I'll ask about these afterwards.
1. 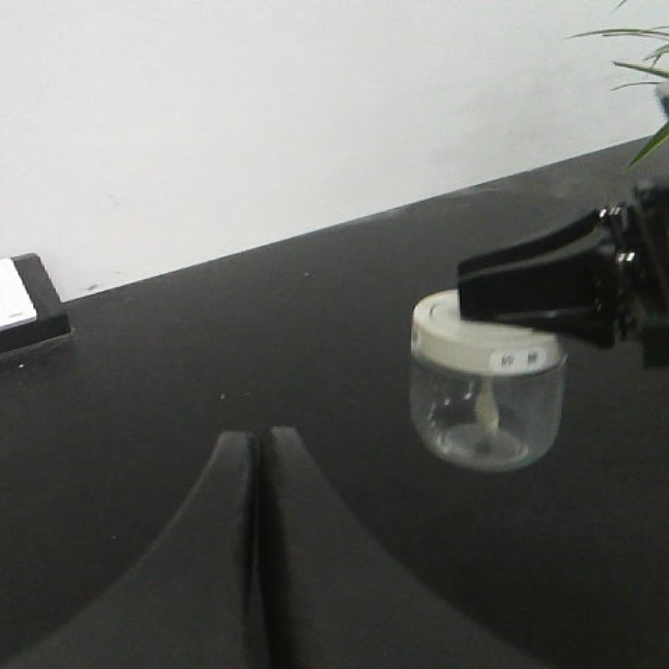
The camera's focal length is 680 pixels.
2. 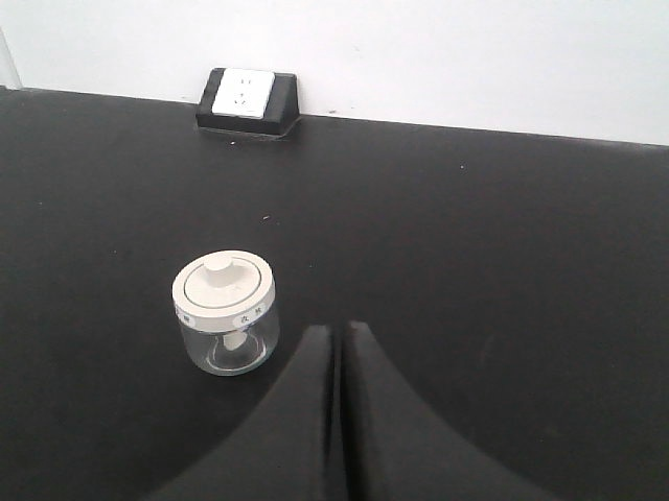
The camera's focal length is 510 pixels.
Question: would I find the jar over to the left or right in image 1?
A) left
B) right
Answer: B

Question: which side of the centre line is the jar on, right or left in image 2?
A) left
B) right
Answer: A

